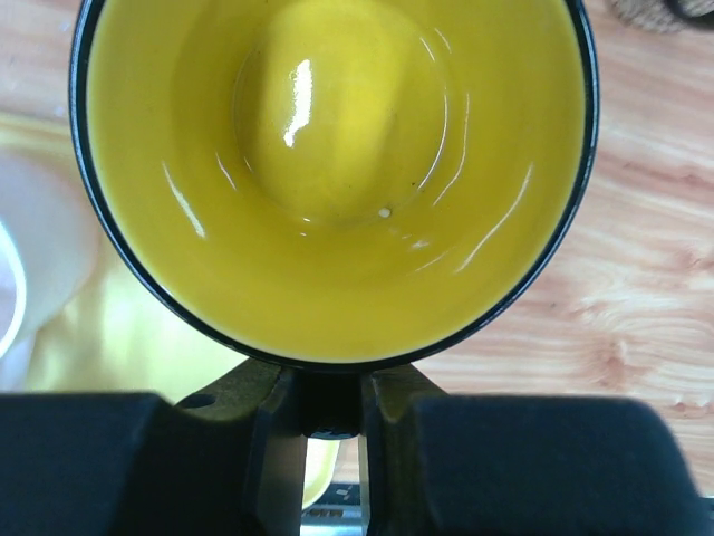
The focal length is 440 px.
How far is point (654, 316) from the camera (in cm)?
32.5
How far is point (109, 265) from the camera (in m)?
0.240
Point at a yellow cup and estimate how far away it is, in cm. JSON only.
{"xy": [338, 181], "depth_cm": 14.3}
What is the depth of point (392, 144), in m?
0.140
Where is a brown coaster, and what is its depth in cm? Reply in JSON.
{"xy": [650, 19], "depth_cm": 26.5}
